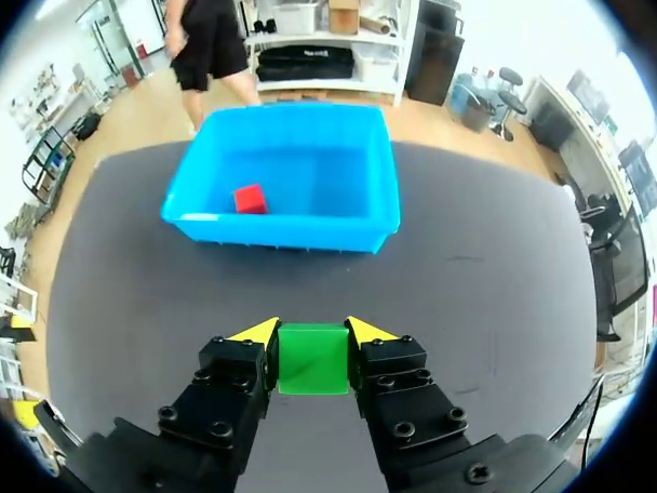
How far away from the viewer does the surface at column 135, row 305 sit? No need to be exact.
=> About 21 cm.
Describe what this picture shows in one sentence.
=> A black gripper with yellow tips holds a green block above a dark gray table, facing a blue plastic bin with a red block inside, while a person stands in the workshop-like room behind.
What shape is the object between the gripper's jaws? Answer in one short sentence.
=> It is shaped like a cube.
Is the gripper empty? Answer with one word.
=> No
